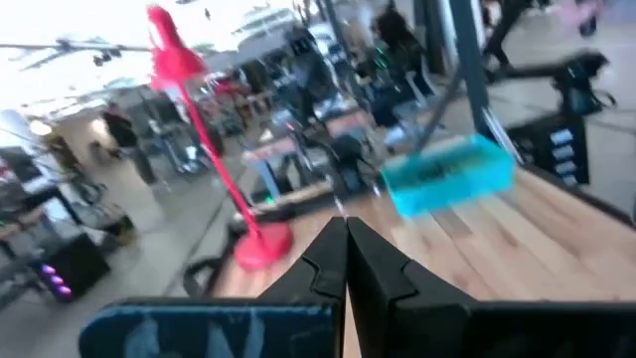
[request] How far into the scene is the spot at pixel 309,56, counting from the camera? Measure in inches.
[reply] The spot at pixel 309,56 sits about 30.4 inches away.
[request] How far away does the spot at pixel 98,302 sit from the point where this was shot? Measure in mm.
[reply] 2996 millimeters, roughly.
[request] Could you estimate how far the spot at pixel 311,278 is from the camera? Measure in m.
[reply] It's 0.065 meters away.
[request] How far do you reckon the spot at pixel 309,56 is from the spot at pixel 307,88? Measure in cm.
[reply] Just about 7.9 centimeters.
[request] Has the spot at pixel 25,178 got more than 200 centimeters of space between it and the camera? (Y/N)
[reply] Y.
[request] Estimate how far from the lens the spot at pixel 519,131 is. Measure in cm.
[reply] Roughly 86.1 centimeters.
